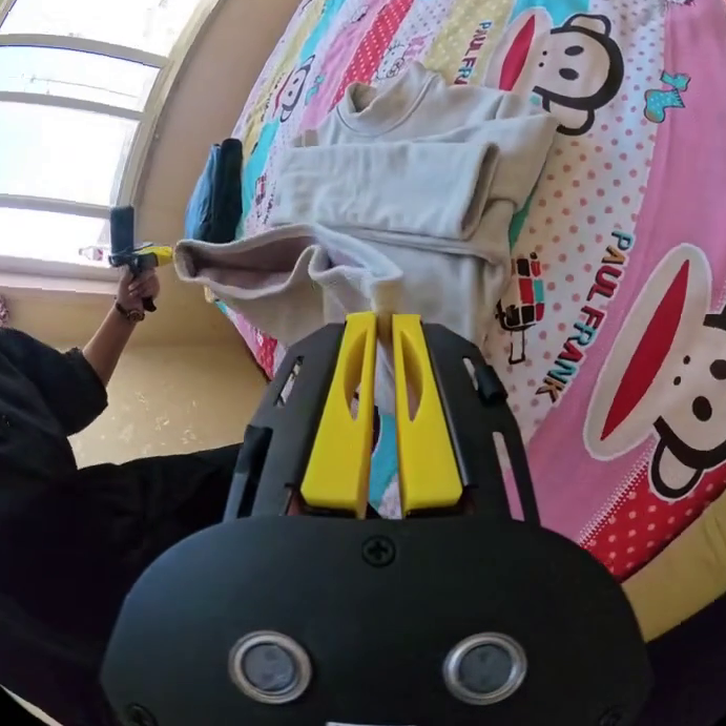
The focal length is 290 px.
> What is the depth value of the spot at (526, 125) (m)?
About 0.148 meters
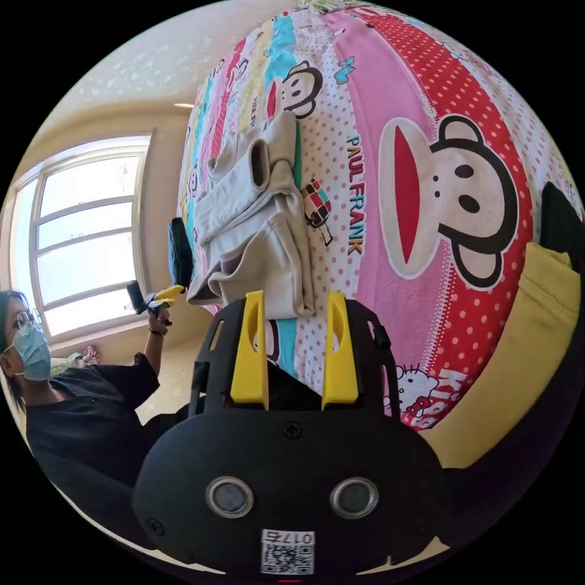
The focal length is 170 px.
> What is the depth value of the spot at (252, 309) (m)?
About 0.097 meters
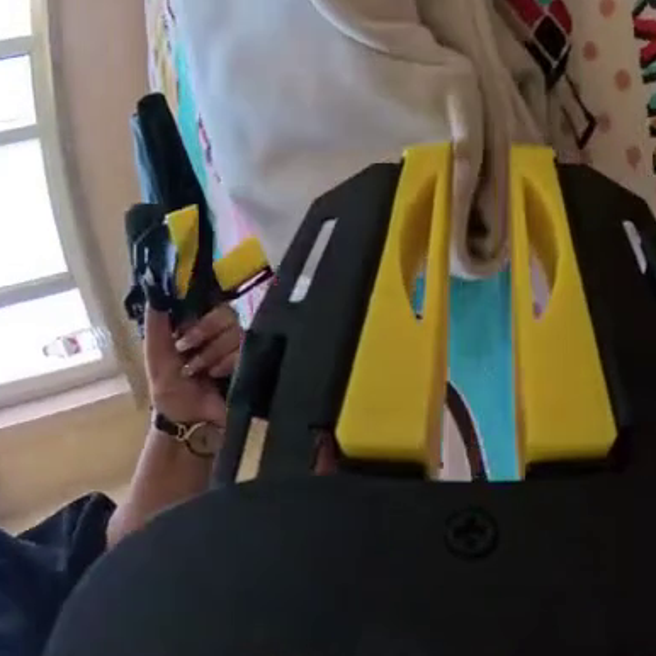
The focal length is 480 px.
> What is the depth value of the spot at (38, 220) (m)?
About 1.224 meters
